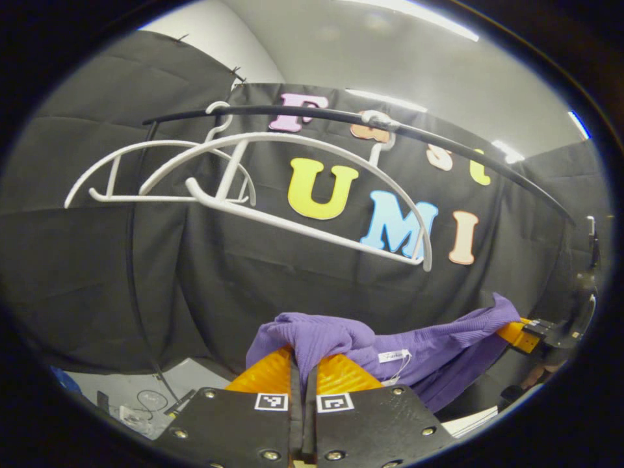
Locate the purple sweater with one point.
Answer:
(402, 354)

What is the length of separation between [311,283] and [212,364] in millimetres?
936

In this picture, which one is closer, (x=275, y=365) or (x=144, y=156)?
(x=275, y=365)

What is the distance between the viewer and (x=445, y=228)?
0.978 meters

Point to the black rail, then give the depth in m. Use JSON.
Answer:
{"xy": [434, 140], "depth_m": 0.226}

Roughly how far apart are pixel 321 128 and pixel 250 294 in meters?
1.116

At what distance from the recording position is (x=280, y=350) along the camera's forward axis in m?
0.116

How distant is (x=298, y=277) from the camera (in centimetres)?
99.7

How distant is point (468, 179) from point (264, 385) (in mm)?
1439

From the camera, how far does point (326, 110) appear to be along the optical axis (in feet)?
0.800

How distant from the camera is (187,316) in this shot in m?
0.964

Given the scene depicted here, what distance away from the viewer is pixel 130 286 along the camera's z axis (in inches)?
14.25

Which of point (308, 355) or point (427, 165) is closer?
point (308, 355)

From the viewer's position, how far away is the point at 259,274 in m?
0.999

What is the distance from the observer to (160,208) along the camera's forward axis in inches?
31.79

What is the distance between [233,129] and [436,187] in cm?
123.7

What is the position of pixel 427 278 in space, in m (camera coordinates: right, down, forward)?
(0.621, 0.265, 0.965)

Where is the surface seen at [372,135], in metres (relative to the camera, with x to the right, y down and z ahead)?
(0.358, -0.647, 1.046)

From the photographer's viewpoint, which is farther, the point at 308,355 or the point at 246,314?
the point at 246,314
